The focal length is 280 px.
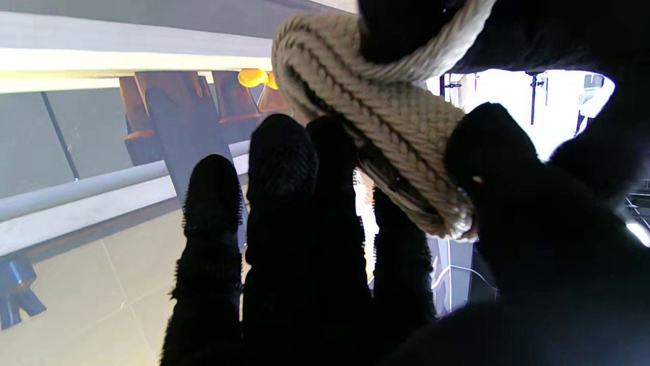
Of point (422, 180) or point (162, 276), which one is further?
point (162, 276)

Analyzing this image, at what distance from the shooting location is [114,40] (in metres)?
0.296

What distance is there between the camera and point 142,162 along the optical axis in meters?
0.312

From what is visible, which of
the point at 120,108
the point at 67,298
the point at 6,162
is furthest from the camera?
the point at 120,108

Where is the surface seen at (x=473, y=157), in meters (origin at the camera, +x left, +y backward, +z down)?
(-0.038, -0.072, -0.006)

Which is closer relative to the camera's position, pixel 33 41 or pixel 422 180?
pixel 422 180

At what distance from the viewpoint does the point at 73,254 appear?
0.860 ft

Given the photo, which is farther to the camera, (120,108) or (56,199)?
(120,108)

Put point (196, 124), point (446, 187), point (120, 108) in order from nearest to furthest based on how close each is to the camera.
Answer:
point (446, 187) < point (120, 108) < point (196, 124)

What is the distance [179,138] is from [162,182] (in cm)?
5.9

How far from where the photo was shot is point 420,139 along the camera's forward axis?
89 mm

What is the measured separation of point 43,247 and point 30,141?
9.5 cm

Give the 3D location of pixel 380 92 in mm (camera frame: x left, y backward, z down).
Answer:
(-20, -97, -32)

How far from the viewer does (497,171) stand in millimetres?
64

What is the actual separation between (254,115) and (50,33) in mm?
235

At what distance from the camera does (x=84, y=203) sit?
0.888 ft

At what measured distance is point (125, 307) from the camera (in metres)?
0.292

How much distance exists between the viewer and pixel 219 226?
0.092 meters

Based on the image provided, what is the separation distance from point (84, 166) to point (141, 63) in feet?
0.430

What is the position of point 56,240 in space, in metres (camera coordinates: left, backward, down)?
(0.249, -0.254, 0.054)

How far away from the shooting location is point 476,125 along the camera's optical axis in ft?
0.253

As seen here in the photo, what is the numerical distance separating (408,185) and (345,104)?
0.037m

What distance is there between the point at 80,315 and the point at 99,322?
0.018 m
